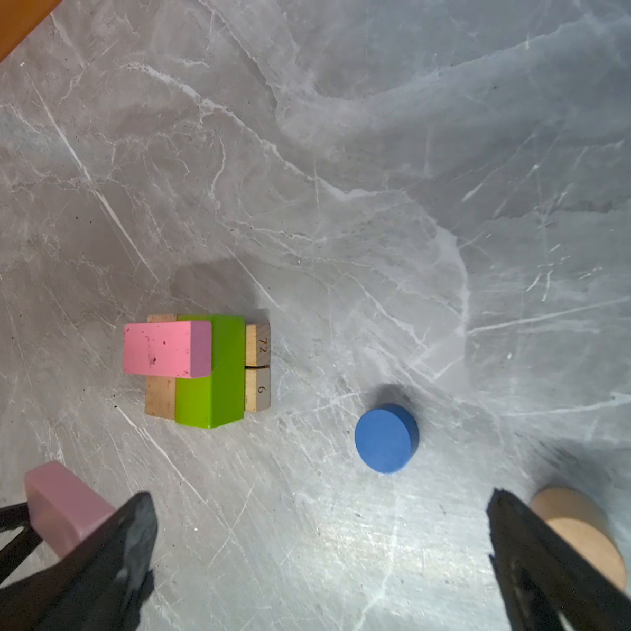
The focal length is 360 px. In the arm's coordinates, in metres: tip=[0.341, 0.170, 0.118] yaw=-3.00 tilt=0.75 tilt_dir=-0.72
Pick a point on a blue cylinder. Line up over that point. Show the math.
Blue cylinder: at (386, 438)
Spot straight below the gripper: (418, 428)
Gap right in the picture ≈ -0.014 m
Gap up in the picture ≈ -0.005 m
Picture right, in the arm's axes = (cos(yaw), sin(yaw)) = (cos(-3.00), sin(-3.00)) = (-0.990, -0.141)
Picture up, in the arm's axes = (-sin(yaw), cos(yaw)) = (0.141, -0.990)
Move = gap right · picture right + gap up · picture up = -0.014 · (-0.990, -0.141) + (-0.005) · (0.141, -0.990) = (0.013, 0.007) m
New position = tip + move = (0.341, 0.170) + (0.013, 0.007) = (0.354, 0.177) m
Distance to move = √(0.013² + 0.007²) = 0.015 m
Lined up before the move (within 0.02 m)? 0.015 < 0.02, so yes
